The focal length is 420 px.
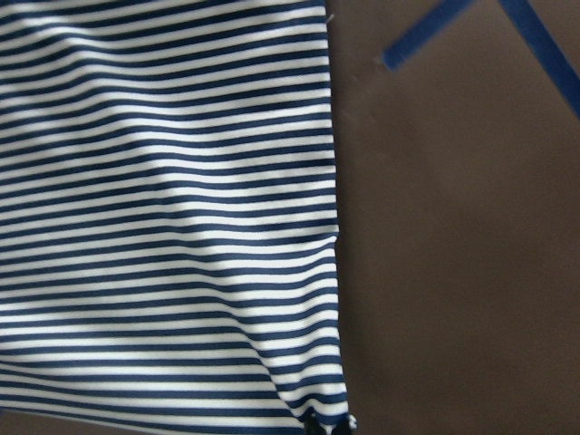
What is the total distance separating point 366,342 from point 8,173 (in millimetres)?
219

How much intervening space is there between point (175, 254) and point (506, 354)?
17.9cm

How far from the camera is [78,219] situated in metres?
0.23

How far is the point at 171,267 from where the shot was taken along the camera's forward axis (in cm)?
21.8

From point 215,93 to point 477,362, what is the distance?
0.643 ft

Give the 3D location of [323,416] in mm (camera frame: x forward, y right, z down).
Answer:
(169, 13, 81)

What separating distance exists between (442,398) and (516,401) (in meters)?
0.04

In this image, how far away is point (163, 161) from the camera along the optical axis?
211 mm

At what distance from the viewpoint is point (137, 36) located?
22.0 cm

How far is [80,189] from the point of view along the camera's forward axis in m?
0.23

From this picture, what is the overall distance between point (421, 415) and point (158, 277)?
16.0 centimetres

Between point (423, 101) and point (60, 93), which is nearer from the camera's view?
point (423, 101)

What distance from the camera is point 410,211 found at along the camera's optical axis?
207 mm

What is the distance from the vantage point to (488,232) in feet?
0.68

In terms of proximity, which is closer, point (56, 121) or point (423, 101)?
point (423, 101)

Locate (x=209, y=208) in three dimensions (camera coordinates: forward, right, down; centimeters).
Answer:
(20.7, -4.0, -0.4)

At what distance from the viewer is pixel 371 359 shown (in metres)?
0.22

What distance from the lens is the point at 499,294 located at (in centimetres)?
21.2

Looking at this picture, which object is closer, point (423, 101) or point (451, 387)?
point (423, 101)

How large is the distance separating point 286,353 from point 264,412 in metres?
0.04

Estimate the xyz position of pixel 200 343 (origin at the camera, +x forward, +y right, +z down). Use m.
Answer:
(0.213, -0.046, 0.065)
